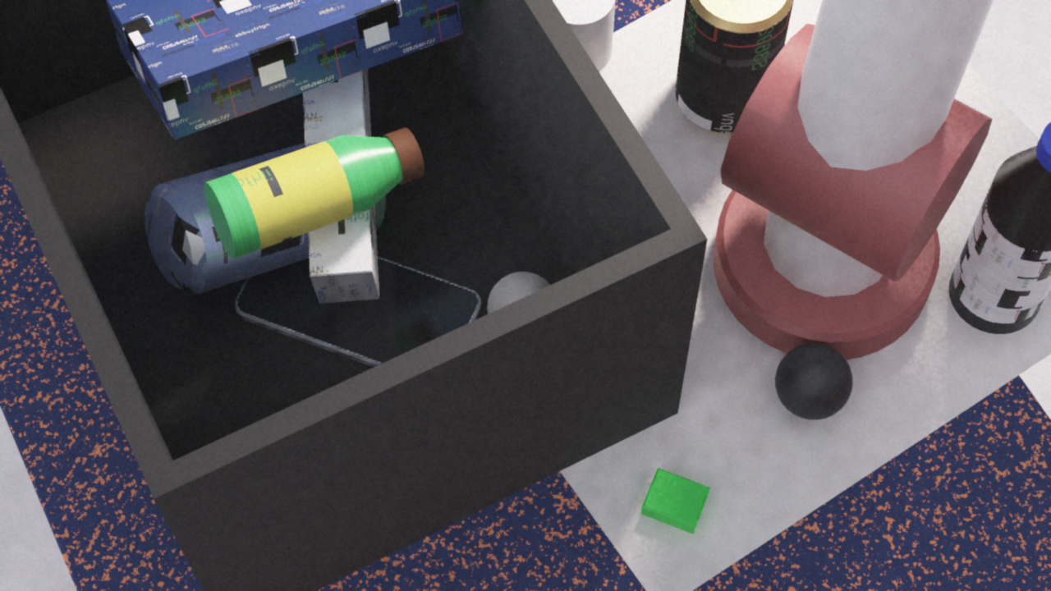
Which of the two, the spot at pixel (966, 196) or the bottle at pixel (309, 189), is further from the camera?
The spot at pixel (966, 196) is further.

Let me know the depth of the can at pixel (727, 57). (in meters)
Roughly 1.107 m from the viewpoint.

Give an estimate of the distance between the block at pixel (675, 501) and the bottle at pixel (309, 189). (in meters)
Somewhere around 0.283 m.

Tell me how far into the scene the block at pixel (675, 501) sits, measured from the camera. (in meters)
That's 1.055 m.

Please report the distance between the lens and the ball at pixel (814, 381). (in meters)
The depth is 1.056 m.

